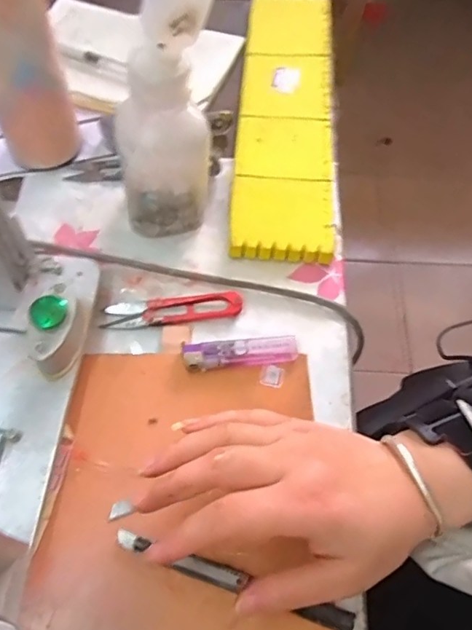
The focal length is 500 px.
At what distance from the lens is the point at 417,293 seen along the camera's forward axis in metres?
1.175

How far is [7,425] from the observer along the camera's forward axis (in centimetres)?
29.3

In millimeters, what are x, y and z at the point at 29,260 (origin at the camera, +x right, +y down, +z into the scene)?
(-148, -38, 353)

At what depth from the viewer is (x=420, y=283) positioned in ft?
3.930

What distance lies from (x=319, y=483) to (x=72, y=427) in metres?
0.164

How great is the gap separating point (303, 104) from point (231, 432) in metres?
0.334

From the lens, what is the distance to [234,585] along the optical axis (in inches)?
10.41

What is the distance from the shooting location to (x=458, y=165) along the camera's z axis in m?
1.550

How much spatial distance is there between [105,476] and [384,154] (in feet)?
4.788

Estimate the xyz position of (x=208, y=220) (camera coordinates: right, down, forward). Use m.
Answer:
(-0.023, -0.075, 0.409)

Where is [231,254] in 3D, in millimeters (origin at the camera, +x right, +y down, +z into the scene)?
(-4, -46, 391)

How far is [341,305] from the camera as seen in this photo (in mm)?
370

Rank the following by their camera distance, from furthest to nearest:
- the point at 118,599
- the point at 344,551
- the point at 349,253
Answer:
the point at 349,253, the point at 118,599, the point at 344,551

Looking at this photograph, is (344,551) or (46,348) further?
(46,348)

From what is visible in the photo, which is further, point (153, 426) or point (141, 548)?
point (153, 426)

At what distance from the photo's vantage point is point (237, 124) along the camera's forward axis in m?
0.460

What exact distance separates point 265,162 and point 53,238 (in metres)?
0.185

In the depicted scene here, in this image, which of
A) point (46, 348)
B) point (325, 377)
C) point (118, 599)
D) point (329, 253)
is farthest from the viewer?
point (329, 253)

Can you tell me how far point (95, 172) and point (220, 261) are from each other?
14.5 cm

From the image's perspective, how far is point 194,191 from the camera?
1.225ft

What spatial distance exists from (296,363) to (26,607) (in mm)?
221

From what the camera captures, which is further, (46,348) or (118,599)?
(46,348)

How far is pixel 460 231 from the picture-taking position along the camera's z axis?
1.544 meters
